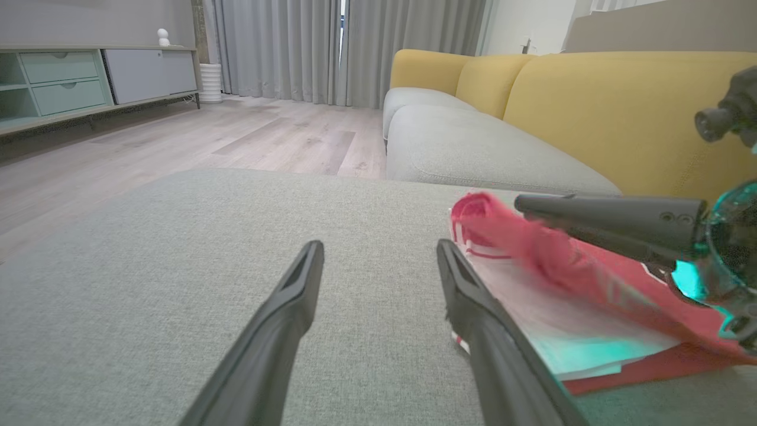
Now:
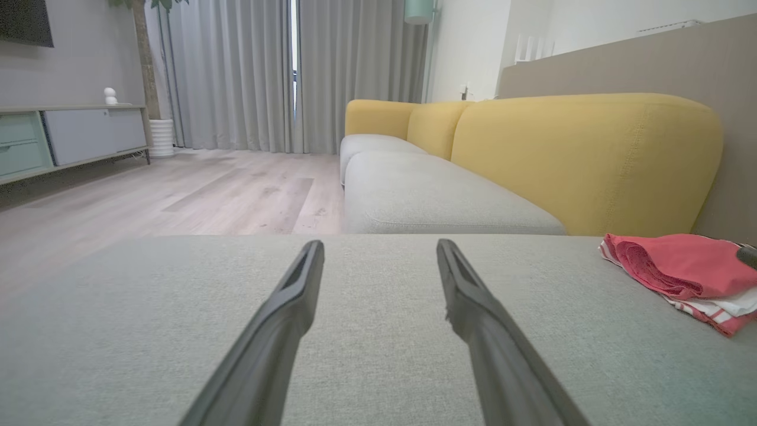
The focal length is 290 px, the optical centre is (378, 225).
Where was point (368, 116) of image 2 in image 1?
[416, 68]
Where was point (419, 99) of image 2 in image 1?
[473, 52]
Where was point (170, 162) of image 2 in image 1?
[218, 108]
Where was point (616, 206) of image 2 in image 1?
[689, 178]
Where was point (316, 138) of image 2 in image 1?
[359, 91]
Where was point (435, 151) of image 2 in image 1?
[486, 109]
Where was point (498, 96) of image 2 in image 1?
[565, 50]
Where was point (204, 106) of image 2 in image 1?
[250, 52]
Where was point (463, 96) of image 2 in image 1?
[525, 49]
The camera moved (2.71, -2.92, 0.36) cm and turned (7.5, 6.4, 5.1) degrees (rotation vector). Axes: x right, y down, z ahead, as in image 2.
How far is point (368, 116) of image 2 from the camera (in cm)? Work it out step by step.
Match in image 1: (416, 68)
Lens distortion: small
With the camera's turn undone = (416, 68) rotated by (-7.5, -6.4, -5.1) degrees = (371, 114)
Parallax in x = 371 - 368 = 3 px, too small to triangulate
Depth ≈ 274.5 cm
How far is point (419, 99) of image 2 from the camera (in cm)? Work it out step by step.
Match in image 1: (473, 52)
Lens distortion: small
With the camera's turn undone = (473, 52) rotated by (-7.5, -6.4, -5.1) degrees = (421, 98)
Parallax in x = 421 - 419 = 2 px, too small to triangulate
Depth ≈ 360.2 cm
